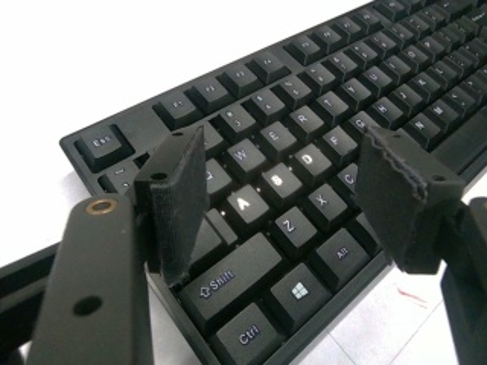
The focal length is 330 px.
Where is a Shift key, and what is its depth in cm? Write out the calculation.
Position in the image: (216, 294)
Edge pixels: (190, 315), (274, 250)
Size in pixels = √((274 - 190)² + (315 - 250)²) = 106 px
Actual size ≈ 3.8 cm
Distance from the camera = focal length × actual size / size in pixels = 330 × 3.8 / 106 = 11.8 cm
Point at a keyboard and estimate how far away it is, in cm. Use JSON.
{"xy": [445, 72], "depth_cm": 19.6}
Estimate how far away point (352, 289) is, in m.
0.13
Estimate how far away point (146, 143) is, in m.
0.15
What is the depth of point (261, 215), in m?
0.13
